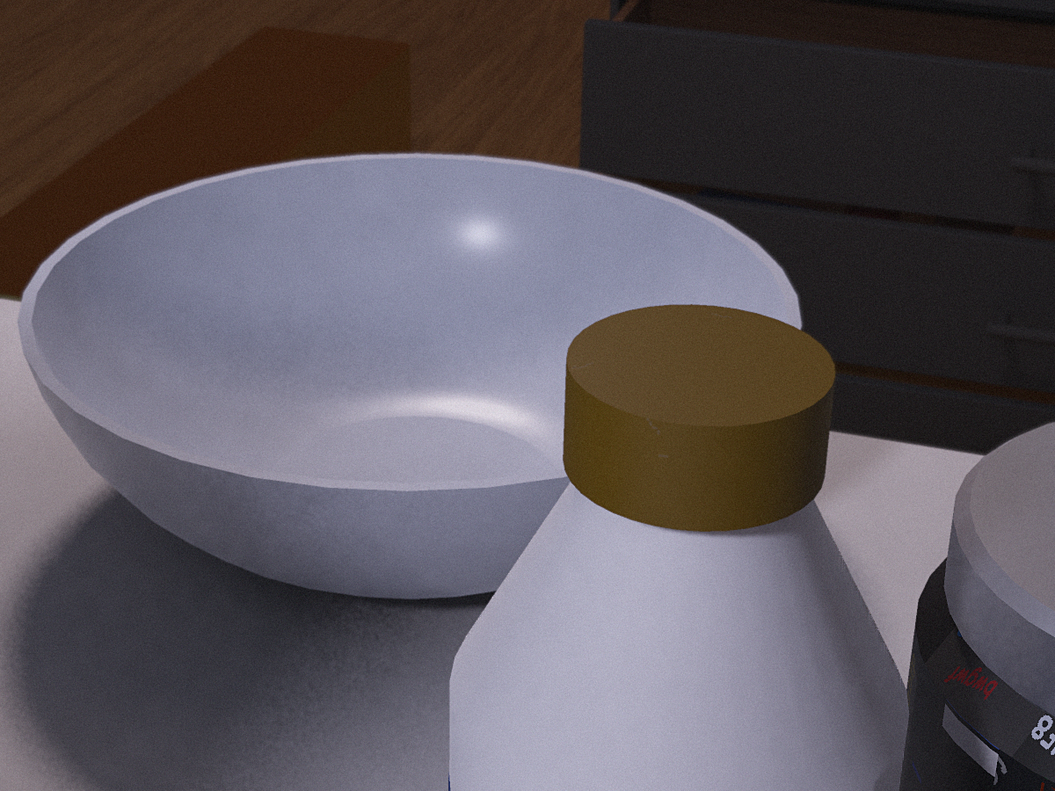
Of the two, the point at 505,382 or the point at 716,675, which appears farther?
the point at 505,382

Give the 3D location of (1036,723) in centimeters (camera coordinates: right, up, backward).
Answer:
(6.6, -4.2, -26.4)

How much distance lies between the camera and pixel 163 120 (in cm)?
220.1

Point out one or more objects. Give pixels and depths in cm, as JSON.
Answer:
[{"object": "bowl", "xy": [360, 353], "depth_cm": 52.4}]

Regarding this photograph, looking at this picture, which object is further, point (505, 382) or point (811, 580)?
point (505, 382)

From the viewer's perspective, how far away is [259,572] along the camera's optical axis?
1.389ft

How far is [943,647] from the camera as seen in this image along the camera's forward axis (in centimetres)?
28.2

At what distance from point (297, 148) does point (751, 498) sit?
77.77 inches

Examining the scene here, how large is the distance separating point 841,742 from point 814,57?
4.335 feet

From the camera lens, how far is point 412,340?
0.528m

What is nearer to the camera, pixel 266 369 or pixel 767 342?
pixel 767 342

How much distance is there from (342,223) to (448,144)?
2237 mm

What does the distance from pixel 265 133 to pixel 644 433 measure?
1998 mm

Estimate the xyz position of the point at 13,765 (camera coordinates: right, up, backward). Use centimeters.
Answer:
(-9.8, -7.1, -39.3)

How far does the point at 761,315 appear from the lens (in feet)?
0.789

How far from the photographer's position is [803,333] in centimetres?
23.7

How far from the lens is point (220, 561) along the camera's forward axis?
45.9 cm

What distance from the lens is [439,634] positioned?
0.435 metres
